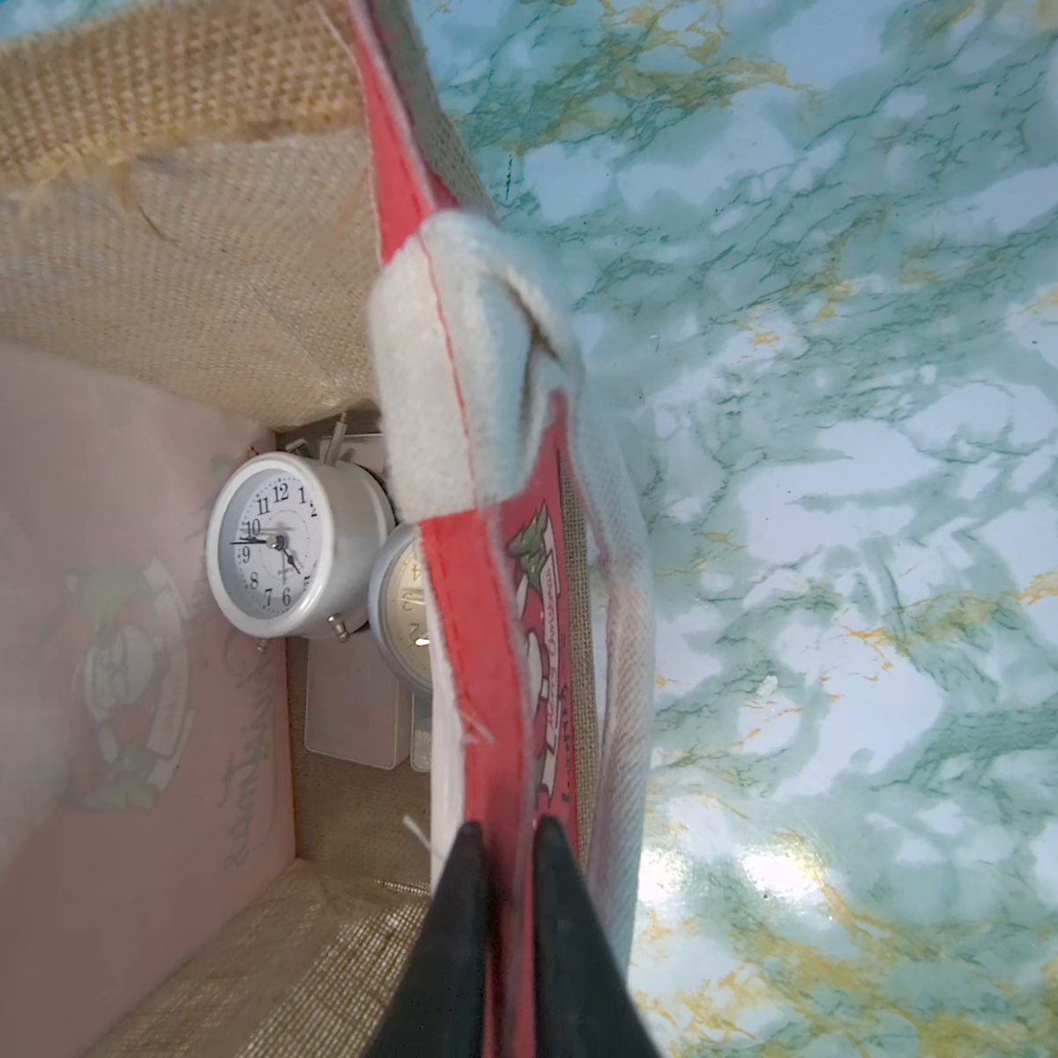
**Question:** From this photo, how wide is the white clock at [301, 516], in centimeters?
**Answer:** I'd say 7.6 cm.

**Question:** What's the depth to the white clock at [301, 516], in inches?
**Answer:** Somewhere near 10.2 in.

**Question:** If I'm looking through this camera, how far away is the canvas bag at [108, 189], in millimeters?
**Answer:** Roughly 121 mm.

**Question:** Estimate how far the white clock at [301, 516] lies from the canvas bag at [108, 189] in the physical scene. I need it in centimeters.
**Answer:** Straight line: 15.0 cm.

